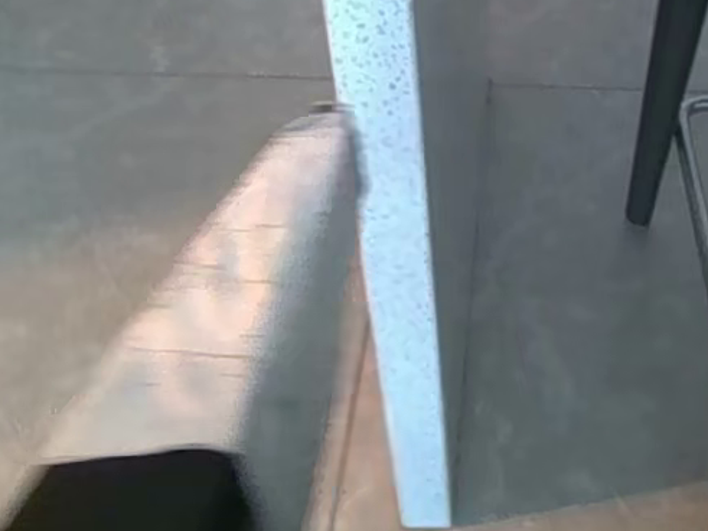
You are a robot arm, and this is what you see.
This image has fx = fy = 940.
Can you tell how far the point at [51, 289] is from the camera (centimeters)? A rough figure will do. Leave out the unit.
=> 102
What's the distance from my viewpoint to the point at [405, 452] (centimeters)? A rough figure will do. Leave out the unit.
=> 70
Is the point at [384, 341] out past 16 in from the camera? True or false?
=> true
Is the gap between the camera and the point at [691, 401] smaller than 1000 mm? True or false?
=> true
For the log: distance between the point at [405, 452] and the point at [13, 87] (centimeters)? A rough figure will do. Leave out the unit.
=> 81
